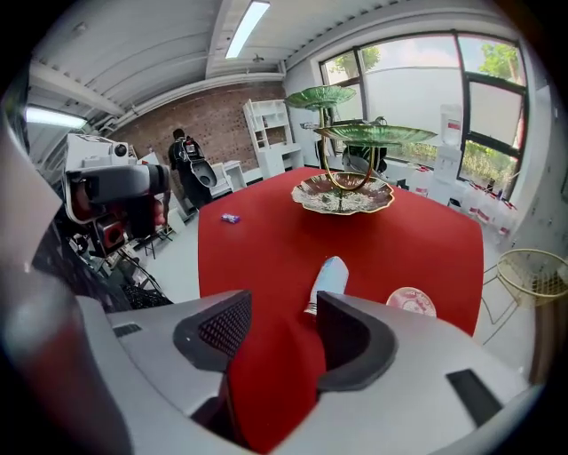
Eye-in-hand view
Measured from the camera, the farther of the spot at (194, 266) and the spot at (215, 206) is the spot at (194, 266).
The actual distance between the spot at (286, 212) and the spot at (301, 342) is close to 30 centimetres.
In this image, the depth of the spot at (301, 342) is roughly 13 centimetres.
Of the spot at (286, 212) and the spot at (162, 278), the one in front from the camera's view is the spot at (286, 212).
